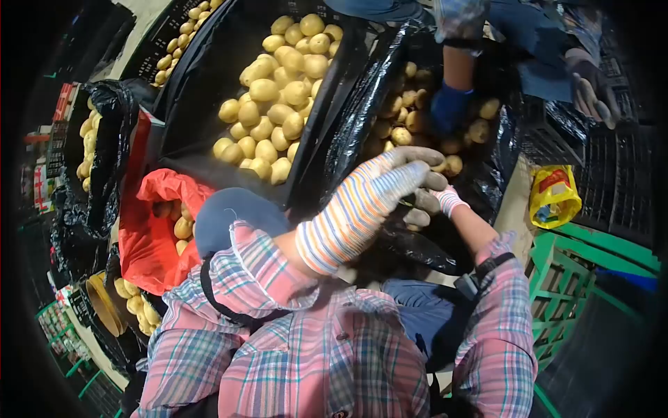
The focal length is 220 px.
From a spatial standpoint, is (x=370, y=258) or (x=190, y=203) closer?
(x=190, y=203)

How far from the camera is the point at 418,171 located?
0.16 metres

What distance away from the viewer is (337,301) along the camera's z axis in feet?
1.03

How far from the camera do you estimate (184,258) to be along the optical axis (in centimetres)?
31.2

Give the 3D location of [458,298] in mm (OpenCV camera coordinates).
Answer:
(235, 184, 359)

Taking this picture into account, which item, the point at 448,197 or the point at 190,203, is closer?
the point at 190,203

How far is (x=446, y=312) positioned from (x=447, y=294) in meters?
0.06

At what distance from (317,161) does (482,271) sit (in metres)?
0.37

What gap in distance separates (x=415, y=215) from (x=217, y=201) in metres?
0.24

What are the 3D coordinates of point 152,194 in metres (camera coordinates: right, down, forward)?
(-0.444, -0.031, 0.355)

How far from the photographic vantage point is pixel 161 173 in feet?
1.05

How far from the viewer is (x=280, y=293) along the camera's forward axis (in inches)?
6.81

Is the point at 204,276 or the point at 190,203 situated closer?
the point at 204,276

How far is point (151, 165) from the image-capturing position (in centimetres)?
44.1

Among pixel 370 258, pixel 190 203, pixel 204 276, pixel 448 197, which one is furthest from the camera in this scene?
pixel 370 258

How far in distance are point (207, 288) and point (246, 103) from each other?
0.52 meters

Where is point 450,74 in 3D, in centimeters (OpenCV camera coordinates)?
(21.0, -26.0, 31.7)

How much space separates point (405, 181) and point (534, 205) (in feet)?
2.87

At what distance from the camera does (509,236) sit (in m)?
0.28

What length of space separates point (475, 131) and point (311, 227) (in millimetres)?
521

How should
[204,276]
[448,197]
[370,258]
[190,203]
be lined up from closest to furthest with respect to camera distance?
[204,276]
[190,203]
[448,197]
[370,258]

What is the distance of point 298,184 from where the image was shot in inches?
16.56

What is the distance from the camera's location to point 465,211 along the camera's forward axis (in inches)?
14.97
